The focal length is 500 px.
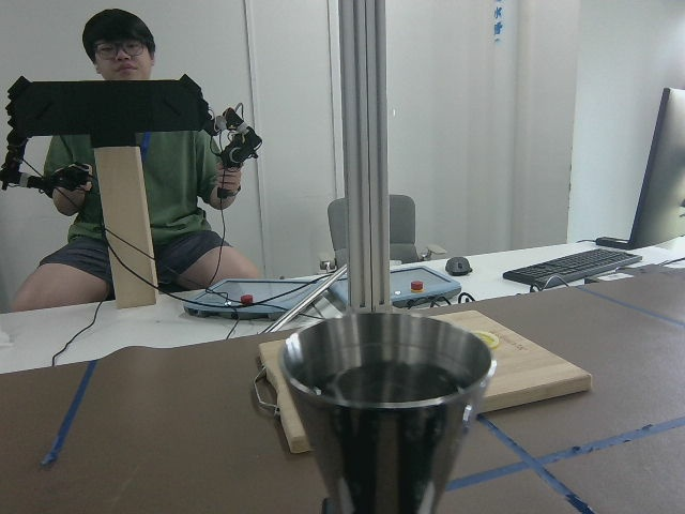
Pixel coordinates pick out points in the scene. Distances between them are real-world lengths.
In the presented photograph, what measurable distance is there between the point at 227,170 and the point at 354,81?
2.647 feet

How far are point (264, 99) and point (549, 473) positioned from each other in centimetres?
240.8

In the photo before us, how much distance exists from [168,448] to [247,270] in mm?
1057

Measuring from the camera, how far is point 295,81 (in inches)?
100.54

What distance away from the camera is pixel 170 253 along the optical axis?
5.146ft

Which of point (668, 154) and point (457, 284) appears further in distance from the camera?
point (457, 284)

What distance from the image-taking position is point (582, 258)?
4.750ft

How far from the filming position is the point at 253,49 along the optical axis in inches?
96.58

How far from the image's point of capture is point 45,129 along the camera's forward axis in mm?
1128

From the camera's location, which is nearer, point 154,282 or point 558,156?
point 154,282

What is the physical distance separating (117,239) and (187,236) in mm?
412

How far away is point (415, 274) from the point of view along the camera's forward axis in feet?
4.280

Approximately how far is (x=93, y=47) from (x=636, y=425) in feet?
5.579

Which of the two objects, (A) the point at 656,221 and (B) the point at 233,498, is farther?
(A) the point at 656,221

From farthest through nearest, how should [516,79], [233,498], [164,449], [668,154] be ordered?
[516,79] → [668,154] → [164,449] → [233,498]

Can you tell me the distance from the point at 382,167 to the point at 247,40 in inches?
79.64

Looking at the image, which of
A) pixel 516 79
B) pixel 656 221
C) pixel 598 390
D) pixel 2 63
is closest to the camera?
pixel 598 390

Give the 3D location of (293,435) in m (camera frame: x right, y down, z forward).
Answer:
(-0.044, 0.158, 0.448)

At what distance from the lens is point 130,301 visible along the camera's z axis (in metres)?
1.246

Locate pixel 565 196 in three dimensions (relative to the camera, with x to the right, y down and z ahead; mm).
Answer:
(1092, -311, 2442)

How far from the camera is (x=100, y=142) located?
1164 mm

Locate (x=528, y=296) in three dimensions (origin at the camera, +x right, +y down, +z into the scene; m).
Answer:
(0.319, 0.062, 0.858)

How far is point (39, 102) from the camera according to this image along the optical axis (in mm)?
1112
